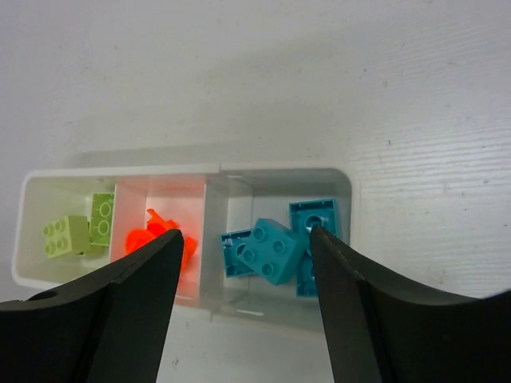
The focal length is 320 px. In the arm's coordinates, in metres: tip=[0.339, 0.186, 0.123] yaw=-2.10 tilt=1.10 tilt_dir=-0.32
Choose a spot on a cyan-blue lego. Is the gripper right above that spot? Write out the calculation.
Cyan-blue lego: pixel (274, 249)
Going straight down, the gripper lands at: (282, 238)
Offset right in the image ~ -0.006 m
Offset up in the image ~ -0.007 m
Image right, in the arm's axes = (cos(yaw), sin(yaw)) = (cos(-2.10), sin(-2.10)) = (-0.505, -0.863)
Image up, in the arm's axes = (-sin(yaw), cos(yaw)) = (0.863, -0.505)
Move = offset right * image right + offset up * image up = -0.006 * (-0.505, -0.863) + (-0.007) * (0.863, -0.505) = (-0.003, 0.009) m
Target = tip + move = (0.339, 0.186) + (-0.003, 0.009) = (0.336, 0.195) m
Length of the move = sqrt((-0.003)**2 + 0.009**2) = 0.009 m
Lined up (within 0.02 m)? 0.009 < 0.02, so yes
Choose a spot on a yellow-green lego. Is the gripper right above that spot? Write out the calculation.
Yellow-green lego: pixel (66, 234)
Going straight down, the gripper lands at: (282, 238)
Offset right in the image ~ -0.190 m
Offset up in the image ~ 0.008 m
Image right, in the arm's axes = (cos(yaw), sin(yaw)) = (cos(-2.10), sin(-2.10)) = (-0.505, -0.863)
Image up, in the arm's axes = (-sin(yaw), cos(yaw)) = (0.863, -0.505)
Move = offset right * image right + offset up * image up = -0.190 * (-0.505, -0.863) + 0.008 * (0.863, -0.505) = (0.103, 0.160) m
Target = tip + move = (0.339, 0.186) + (0.103, 0.160) = (0.442, 0.346) m
Length of the move = sqrt(0.103**2 + 0.160**2) = 0.190 m
Lined up (within 0.02 m)? 0.190 >= 0.02, so no
